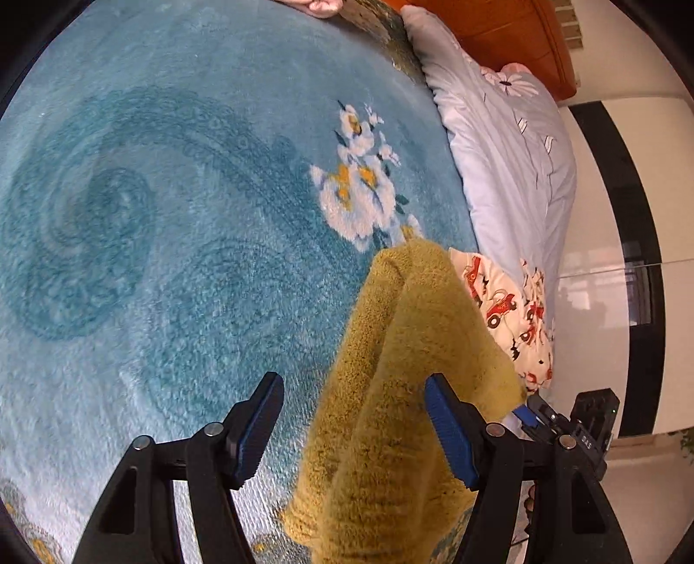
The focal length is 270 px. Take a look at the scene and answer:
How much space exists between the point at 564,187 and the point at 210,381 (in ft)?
3.273

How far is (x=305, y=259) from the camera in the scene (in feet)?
0.539

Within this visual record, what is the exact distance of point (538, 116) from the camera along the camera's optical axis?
0.543 meters

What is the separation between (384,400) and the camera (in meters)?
0.125

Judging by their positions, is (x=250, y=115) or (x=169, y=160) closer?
(x=169, y=160)

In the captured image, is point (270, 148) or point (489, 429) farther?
point (270, 148)

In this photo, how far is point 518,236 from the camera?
1.587 feet

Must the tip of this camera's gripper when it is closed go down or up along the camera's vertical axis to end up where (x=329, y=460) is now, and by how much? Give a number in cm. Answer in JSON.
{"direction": "down", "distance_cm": 5.0}

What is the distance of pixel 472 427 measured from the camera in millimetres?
75

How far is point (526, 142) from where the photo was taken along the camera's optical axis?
0.530m

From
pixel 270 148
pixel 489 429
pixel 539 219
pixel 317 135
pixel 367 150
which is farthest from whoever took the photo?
pixel 539 219

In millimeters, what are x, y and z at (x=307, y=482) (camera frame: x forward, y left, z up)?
(125, 24, -99)

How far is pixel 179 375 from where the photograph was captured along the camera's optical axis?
0.103 m

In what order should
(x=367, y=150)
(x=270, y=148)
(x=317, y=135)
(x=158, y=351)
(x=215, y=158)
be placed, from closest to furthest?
(x=158, y=351), (x=215, y=158), (x=270, y=148), (x=317, y=135), (x=367, y=150)

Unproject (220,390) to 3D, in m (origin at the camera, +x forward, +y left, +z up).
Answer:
(0.116, 0.064, -0.042)

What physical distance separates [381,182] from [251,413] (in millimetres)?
224

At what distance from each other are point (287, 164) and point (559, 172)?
858 mm

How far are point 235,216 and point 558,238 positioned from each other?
101.1 cm

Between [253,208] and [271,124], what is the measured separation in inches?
2.87

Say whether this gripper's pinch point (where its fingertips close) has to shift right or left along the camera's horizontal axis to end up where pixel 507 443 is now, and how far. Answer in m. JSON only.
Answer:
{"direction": "right", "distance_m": 0.048}

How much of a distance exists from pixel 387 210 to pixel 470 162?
0.886 ft

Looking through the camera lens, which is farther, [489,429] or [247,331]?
[247,331]

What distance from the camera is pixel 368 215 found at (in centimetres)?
21.3

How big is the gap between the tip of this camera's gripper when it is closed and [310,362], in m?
0.035

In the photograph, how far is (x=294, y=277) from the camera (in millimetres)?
157

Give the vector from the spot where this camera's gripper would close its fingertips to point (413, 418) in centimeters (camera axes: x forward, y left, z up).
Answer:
(-1.1, -3.1, -2.0)

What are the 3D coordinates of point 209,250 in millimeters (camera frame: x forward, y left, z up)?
(121, 72, 28)
